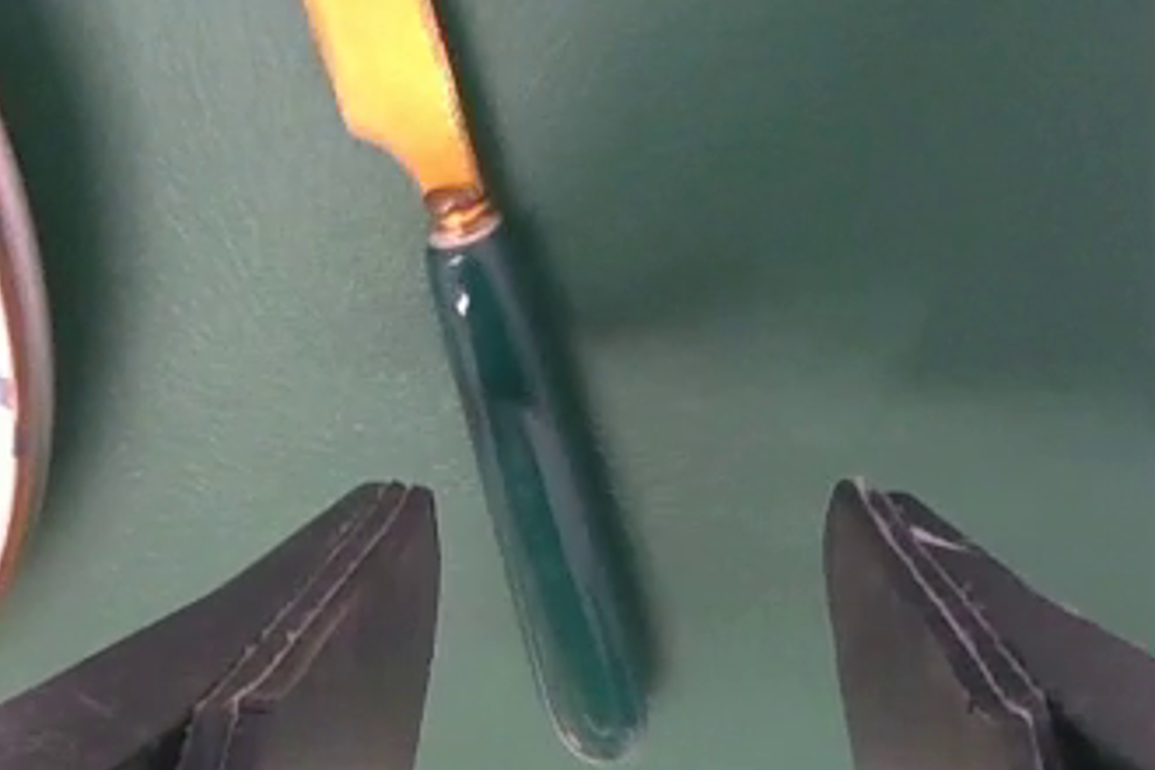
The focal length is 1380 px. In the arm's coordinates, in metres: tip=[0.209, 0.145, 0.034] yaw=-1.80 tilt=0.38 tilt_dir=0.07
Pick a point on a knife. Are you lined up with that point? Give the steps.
Knife: pixel (544, 498)
Spot straight below the gripper: (636, 371)
Error right in the picture ~ -0.012 m
Error up in the picture ~ -0.016 m
Picture right, in the arm's axes = (cos(yaw), sin(yaw)) = (cos(-1.80), sin(-1.80)) = (-0.227, -0.974)
Picture up, in the arm's axes = (-sin(yaw), cos(yaw)) = (0.974, -0.227)
Move = error right * picture right + error up * picture up = -0.012 * (-0.227, -0.974) + (-0.016) * (0.974, -0.227) = (-0.013, 0.015) m
Target = tip + move = (0.209, 0.145) + (-0.013, 0.015) = (0.196, 0.160) m
Length of the move = sqrt((-0.013)**2 + 0.015**2) = 0.01985 m
Lined up (within 0.02 m)? 0.01985 < 0.02, so yes
